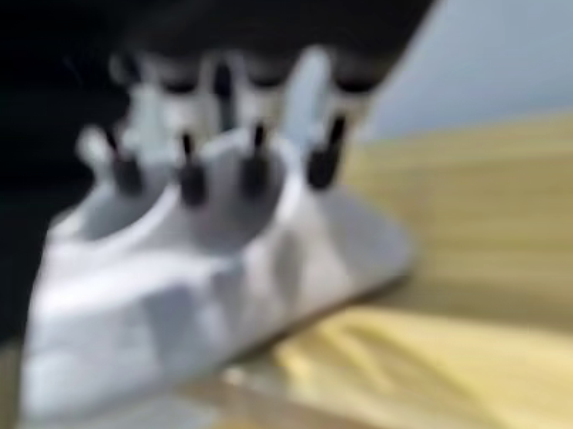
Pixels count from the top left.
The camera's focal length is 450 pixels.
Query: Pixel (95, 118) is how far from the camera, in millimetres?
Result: 67
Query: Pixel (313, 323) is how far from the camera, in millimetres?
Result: 196
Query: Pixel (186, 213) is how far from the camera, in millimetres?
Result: 200
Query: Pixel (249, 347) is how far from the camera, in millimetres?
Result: 178
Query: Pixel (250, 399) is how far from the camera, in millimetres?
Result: 164
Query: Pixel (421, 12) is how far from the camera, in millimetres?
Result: 90
